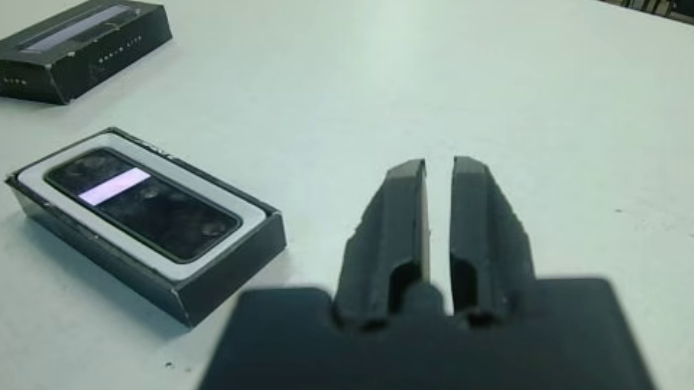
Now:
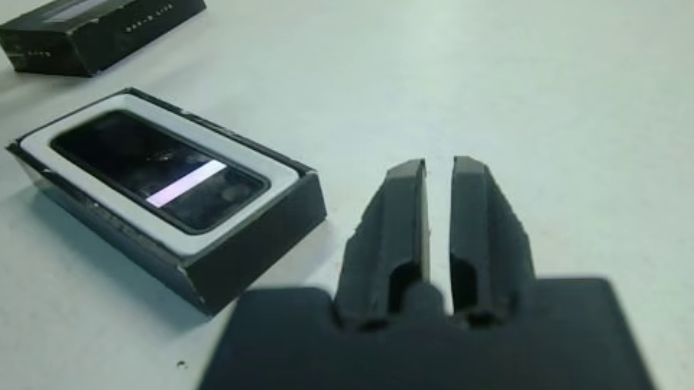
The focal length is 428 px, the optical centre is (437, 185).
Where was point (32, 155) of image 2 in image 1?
[31, 189]
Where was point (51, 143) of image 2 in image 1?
[46, 178]
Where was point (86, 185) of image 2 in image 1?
[84, 219]
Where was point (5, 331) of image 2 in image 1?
[13, 340]
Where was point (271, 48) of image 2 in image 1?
[235, 84]
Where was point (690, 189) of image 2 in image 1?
[573, 231]
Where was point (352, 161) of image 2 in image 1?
[308, 197]
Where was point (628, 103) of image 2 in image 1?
[538, 155]
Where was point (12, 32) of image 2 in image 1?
out of view
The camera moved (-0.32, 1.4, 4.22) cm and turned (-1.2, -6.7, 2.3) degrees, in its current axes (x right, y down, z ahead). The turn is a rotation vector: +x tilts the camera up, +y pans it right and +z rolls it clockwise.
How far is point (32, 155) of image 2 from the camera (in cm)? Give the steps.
Same point in image 1: (31, 189)
Lens distortion: small
Without the rotation = (31, 189) rotated by (1.2, 6.7, -2.3) degrees = (117, 194)
Parallax in x = 117 − 32 = 85 px
Pixels from centre = 117 − 437 = -320 px
Depth = (focal length × move right − pixels from centre × move ahead) / parallax = (428 × (-0.32) − (-320) × 4.22) / 85 = (-136.96 − (-1350.4)) / 85 = 1213.44 / 85 = 14.3 cm
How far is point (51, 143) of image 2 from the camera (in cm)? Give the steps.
Same point in image 1: (46, 178)
Lens distortion: small
Without the rotation = (46, 178) rotated by (1.2, 6.7, -2.3) degrees = (129, 183)
Parallax in x = 129 − 51 = 78 px
Pixels from centre = 129 − 437 = -308 px
Depth = (focal length × move right − pixels from centre × move ahead) / parallax = (428 × (-0.32) − (-308) × 4.22) / 78 = (-136.96 − (-1299.76)) / 78 = 1162.8 / 78 = 14.9 cm
